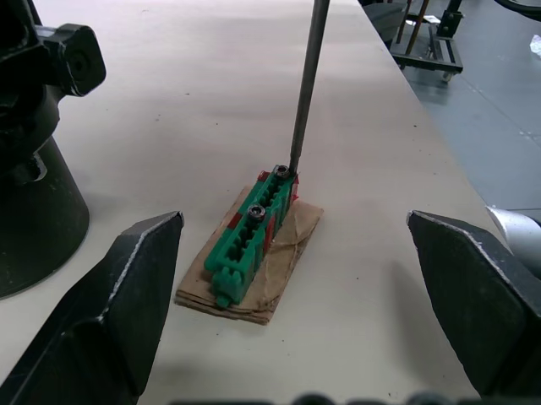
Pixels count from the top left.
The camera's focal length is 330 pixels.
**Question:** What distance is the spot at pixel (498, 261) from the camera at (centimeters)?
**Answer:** It's roughly 6.6 centimeters from the lens.

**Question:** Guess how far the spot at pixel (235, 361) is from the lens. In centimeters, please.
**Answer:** I'd say 8.5 centimeters.

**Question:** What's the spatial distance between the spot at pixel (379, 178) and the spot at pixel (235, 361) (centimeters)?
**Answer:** ~9.2 centimeters

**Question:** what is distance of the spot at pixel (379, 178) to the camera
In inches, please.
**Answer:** 5.5 inches.

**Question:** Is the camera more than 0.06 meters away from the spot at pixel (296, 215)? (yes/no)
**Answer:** yes

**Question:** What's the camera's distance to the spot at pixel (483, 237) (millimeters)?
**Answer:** About 73 millimeters from the camera.

